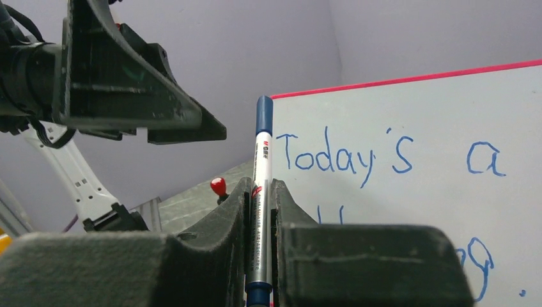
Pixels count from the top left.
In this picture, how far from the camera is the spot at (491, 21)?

52.2 cm.

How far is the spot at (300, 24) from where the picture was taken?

86.2 cm.

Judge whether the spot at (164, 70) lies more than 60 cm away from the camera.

No.

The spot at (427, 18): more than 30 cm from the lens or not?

Yes.

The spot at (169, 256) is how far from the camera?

3.8 cm.

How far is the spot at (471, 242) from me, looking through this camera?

27.2 cm.

